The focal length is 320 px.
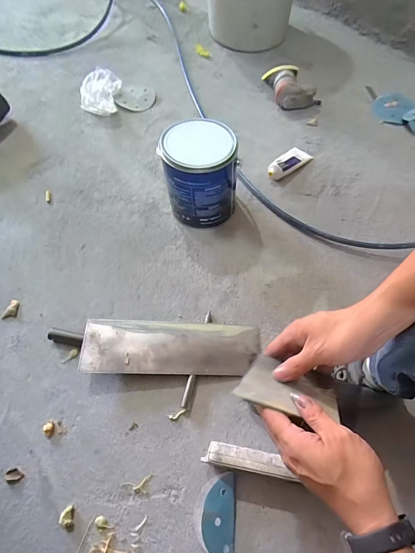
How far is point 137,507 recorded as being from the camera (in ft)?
1.494

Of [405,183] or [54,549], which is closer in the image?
[54,549]

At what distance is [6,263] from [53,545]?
519 mm

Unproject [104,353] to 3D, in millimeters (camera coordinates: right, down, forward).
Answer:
(-175, 140, 558)

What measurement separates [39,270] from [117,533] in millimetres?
501

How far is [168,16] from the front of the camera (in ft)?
3.795

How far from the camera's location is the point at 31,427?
52.7 cm

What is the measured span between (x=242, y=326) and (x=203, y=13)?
1.038 meters

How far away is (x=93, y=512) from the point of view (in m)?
0.455

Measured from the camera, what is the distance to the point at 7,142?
0.885 metres

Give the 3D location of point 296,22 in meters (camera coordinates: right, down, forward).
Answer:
(0.317, -0.852, 1.202)

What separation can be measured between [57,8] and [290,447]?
1.435 m

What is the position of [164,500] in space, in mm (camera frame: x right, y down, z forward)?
(-64, 349, 459)

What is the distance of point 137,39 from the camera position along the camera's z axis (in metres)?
1.092

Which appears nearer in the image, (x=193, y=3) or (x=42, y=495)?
(x=42, y=495)

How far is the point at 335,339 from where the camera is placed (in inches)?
12.10

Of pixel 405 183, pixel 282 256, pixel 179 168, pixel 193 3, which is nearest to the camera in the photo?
pixel 179 168

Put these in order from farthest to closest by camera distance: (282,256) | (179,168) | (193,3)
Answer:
(193,3) > (282,256) > (179,168)

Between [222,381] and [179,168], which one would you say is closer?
[222,381]

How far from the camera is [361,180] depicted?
0.805 metres

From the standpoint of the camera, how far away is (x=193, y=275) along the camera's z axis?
2.214 ft

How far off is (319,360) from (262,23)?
1.051m

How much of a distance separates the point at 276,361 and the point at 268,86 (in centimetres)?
87.4
